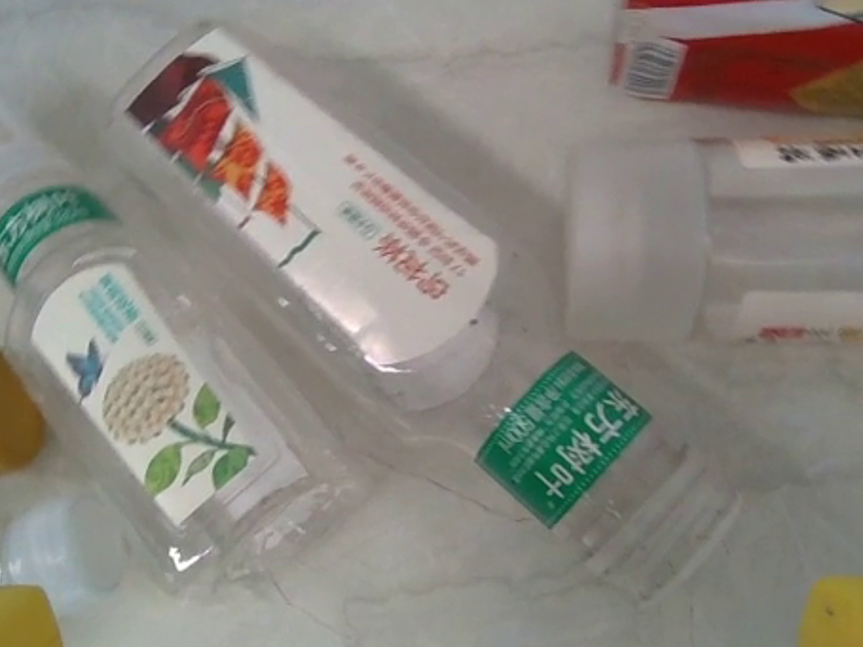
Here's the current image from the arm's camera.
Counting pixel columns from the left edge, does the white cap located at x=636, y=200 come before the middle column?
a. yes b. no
b
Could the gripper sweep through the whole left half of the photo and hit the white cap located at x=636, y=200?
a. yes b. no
b
